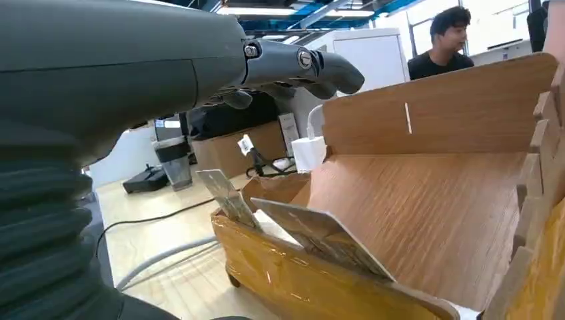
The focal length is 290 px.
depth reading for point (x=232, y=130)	811 millimeters.
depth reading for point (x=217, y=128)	797 millimeters.
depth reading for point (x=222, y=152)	784 millimeters.
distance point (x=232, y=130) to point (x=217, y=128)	43 millimeters.
